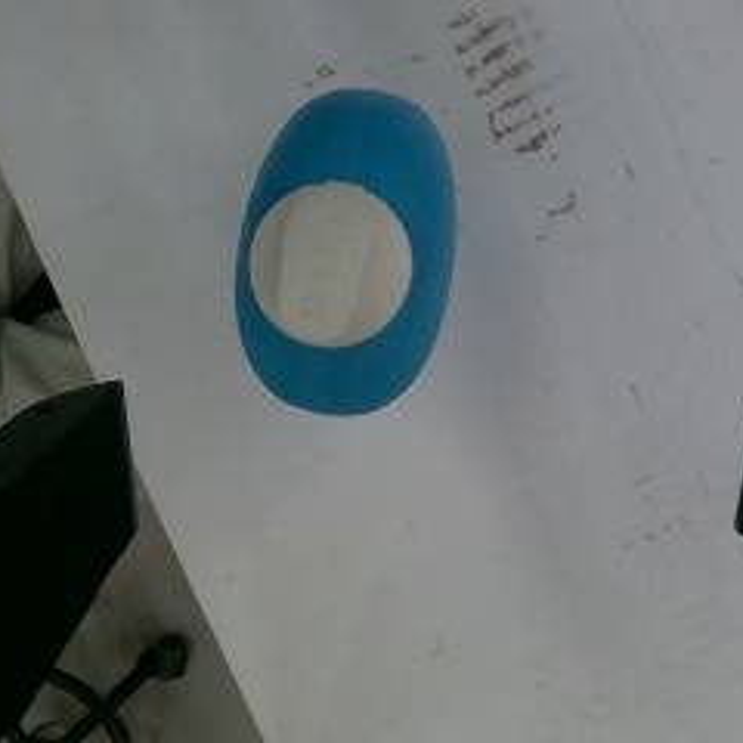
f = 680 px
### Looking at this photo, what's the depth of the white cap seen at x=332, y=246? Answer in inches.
about 4.9 inches

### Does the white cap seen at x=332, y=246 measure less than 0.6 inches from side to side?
no

